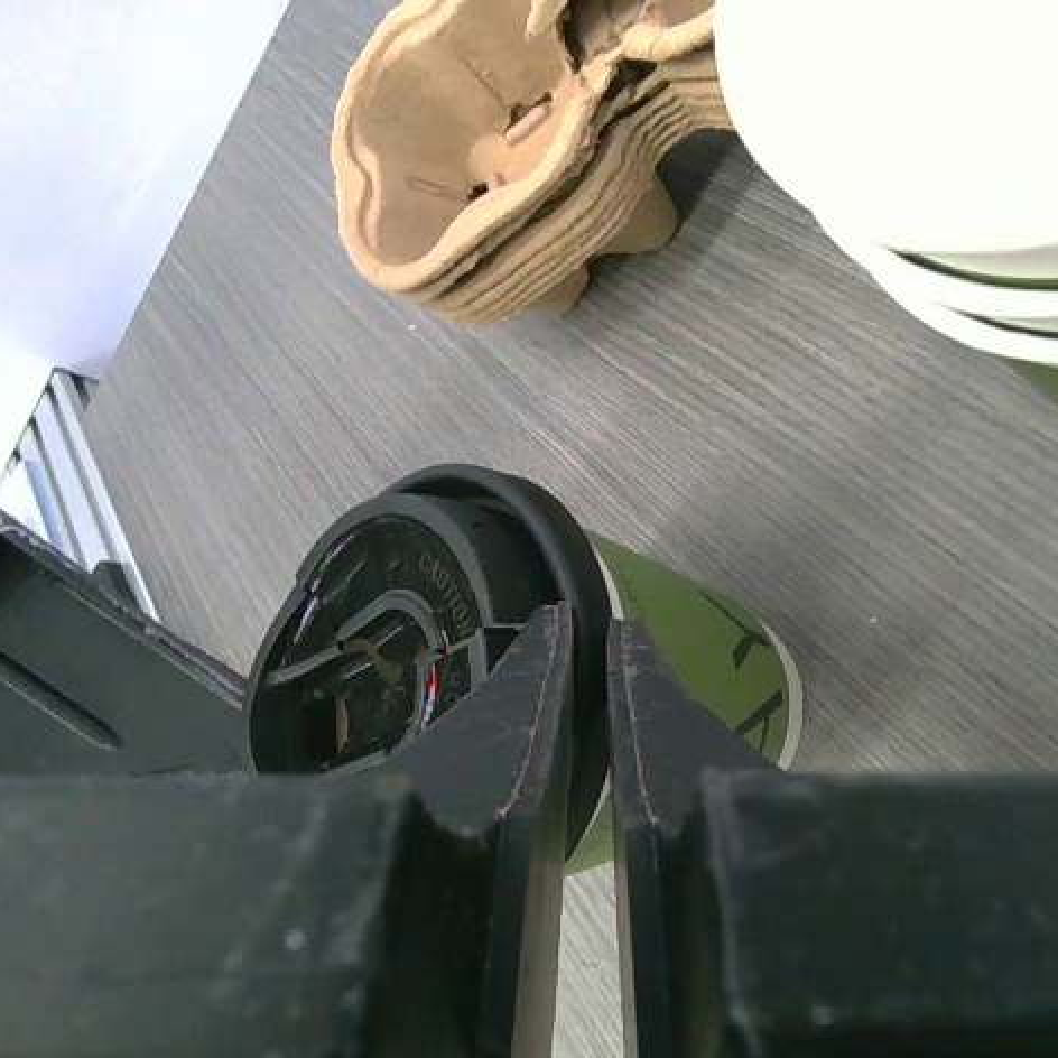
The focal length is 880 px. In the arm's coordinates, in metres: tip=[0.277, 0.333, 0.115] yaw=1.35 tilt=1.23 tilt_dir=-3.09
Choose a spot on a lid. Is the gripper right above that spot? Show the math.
Lid: pixel (976, 124)
Where the gripper would land: (587, 642)
Offset right in the image ≈ 0.077 m
Offset up in the image ≈ 0.041 m
Image right, in the arm's axes = (cos(yaw), sin(yaw)) = (cos(1.35), sin(1.35)) = (0.219, 0.976)
Image up, in the arm's axes = (-sin(yaw), cos(yaw)) = (-0.976, 0.219)
Move = offset right × image right + offset up × image up = 0.077 × (0.219, 0.976) + 0.041 × (-0.976, 0.219) = (-0.023, 0.084) m
New position = tip + move = (0.277, 0.333) + (-0.023, 0.084) = (0.254, 0.417) m
Length of the move = √((-0.023)² + 0.084²) = 0.087 m
Lined up (within 0.02 m)? 0.087 ≥ 0.02, so no
